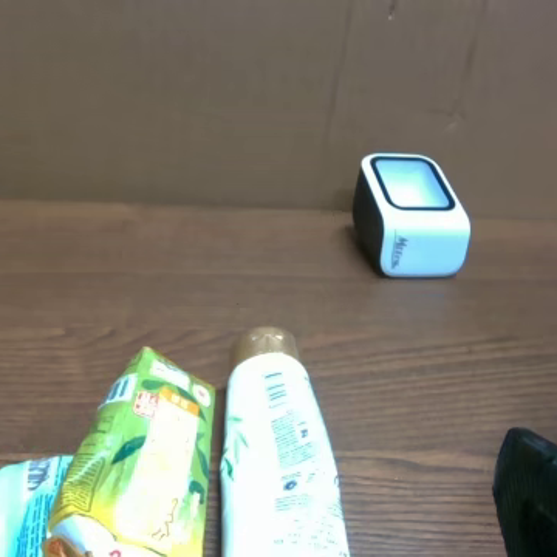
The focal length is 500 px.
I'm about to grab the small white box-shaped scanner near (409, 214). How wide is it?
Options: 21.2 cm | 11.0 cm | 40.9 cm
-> 11.0 cm
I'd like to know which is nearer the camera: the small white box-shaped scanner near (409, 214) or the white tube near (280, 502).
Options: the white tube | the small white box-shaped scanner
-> the white tube
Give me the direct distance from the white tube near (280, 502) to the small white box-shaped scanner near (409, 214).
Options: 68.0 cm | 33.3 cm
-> 33.3 cm
